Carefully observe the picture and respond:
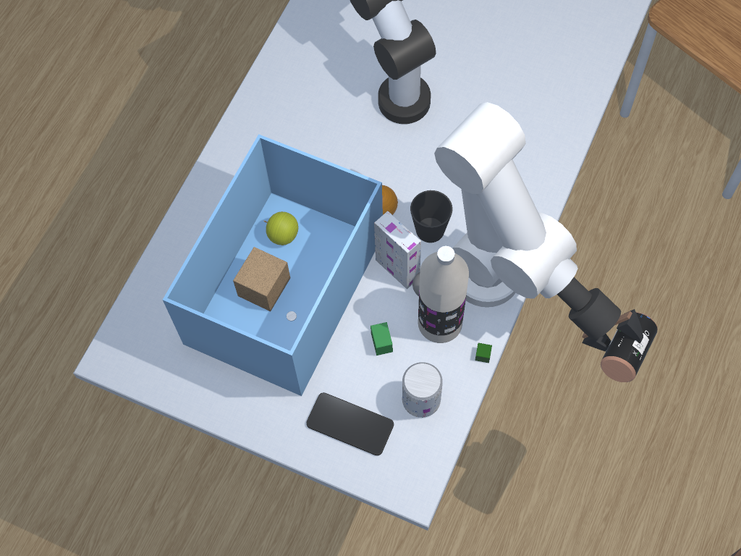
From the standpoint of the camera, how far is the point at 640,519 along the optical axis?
2.88 metres

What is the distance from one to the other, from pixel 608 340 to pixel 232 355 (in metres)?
0.70

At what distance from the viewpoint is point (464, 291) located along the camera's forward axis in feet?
6.81

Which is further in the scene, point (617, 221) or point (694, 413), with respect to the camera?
point (617, 221)

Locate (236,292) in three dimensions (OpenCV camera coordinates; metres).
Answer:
(-0.265, 0.028, 2.284)

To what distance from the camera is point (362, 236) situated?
2.18 metres

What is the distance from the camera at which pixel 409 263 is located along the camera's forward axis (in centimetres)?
220.1

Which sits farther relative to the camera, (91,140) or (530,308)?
(91,140)

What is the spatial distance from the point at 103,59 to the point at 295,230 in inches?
57.85

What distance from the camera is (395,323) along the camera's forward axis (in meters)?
2.27

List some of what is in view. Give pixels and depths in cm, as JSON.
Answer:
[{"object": "box", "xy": [262, 279], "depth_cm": 223.4}, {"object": "block", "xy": [381, 339], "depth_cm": 221.6}]

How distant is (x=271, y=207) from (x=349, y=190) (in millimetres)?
227

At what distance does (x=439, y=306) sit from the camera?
2.09 m

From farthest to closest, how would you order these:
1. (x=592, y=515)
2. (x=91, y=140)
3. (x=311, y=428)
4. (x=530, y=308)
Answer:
(x=91, y=140), (x=530, y=308), (x=592, y=515), (x=311, y=428)

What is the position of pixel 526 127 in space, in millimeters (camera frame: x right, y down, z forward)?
(333, -322, 2458)

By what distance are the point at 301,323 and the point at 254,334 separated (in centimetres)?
9.5

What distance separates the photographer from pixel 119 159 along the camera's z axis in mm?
3345

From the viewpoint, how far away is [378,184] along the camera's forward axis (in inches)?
84.87
